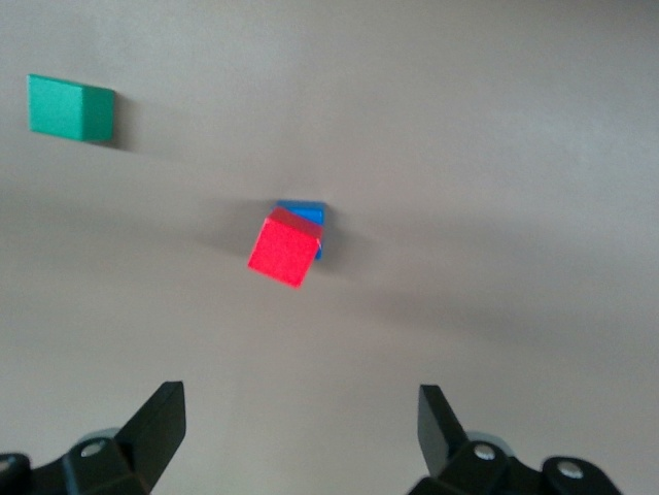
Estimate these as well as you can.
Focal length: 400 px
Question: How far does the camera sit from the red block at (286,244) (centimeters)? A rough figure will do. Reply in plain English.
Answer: About 33 cm.

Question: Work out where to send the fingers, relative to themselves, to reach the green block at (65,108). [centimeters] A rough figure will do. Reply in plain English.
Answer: The green block at (65,108) is 22 cm to the left, 16 cm up and 20 cm forward.

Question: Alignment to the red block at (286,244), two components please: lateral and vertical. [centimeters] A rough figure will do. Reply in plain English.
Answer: Needs 3 cm to the left and 4 cm up to point at the red block at (286,244).

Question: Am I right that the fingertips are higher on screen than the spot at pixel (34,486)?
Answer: Yes.

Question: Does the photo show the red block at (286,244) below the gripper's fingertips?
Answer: No.

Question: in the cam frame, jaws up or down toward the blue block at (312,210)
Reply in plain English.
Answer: Up in the wrist-cam view.

